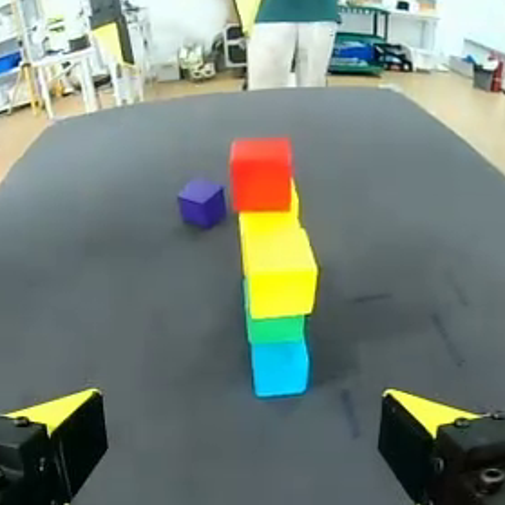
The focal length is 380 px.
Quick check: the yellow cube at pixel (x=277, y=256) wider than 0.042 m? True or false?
False.
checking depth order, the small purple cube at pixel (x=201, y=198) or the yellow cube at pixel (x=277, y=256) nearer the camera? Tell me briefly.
The closer one is the yellow cube.
